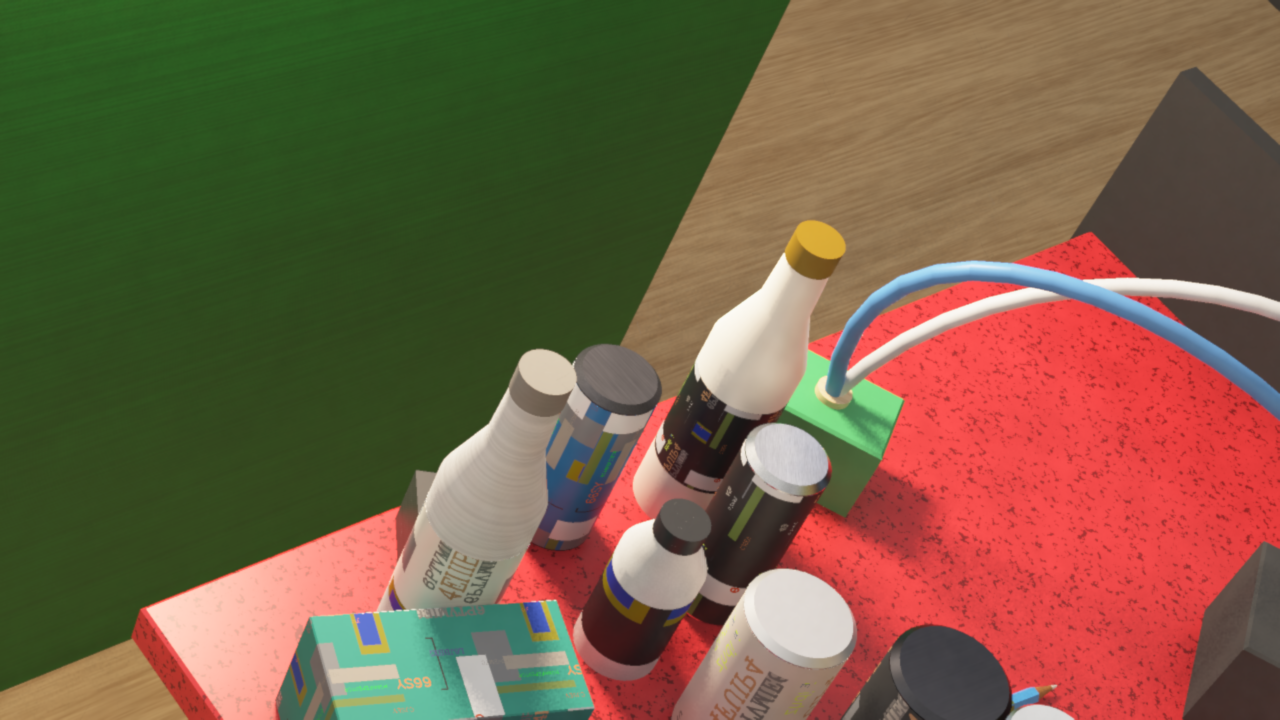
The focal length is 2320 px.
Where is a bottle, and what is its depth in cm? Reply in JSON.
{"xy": [485, 498], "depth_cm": 118.8}
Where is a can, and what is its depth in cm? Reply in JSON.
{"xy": [594, 440], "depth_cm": 131.5}
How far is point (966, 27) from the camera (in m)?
3.246
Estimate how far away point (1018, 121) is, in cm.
313.3
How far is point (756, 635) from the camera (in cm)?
123.8
